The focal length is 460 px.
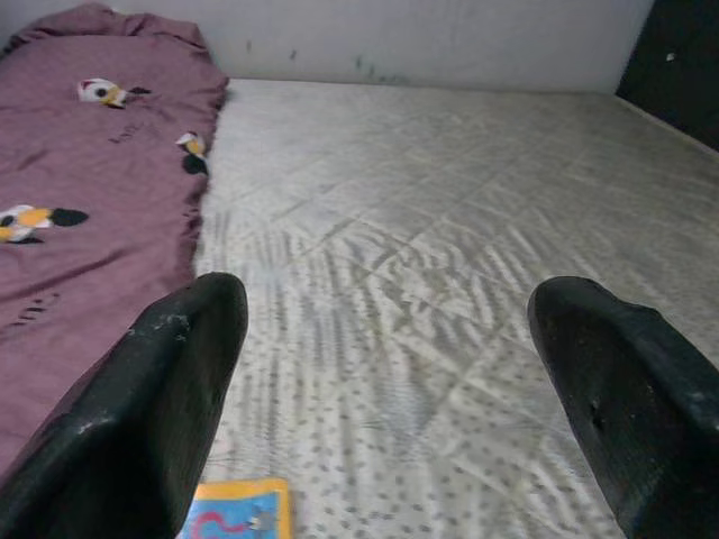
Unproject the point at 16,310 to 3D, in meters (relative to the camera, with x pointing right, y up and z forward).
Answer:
(-0.382, -0.045, 0.500)

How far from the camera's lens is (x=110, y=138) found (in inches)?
32.67

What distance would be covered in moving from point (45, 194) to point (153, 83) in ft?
1.47

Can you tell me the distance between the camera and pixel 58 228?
62.2 centimetres

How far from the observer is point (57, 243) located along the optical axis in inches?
23.46

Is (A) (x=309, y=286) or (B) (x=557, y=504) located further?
(A) (x=309, y=286)

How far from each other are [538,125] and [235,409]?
3.561 feet

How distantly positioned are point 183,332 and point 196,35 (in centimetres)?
129.9

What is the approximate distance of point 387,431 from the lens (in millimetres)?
450

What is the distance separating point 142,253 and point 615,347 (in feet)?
2.00

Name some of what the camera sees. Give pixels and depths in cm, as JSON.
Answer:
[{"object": "book", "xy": [238, 511], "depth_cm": 35.7}]

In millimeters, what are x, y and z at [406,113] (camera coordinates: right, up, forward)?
(107, 396, 1165)

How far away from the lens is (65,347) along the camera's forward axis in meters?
0.47

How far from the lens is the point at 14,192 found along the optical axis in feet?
2.24

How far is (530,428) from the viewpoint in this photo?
468 mm

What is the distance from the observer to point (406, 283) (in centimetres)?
63.3

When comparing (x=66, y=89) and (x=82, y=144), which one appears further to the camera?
(x=66, y=89)

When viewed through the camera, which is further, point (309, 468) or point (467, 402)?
point (467, 402)
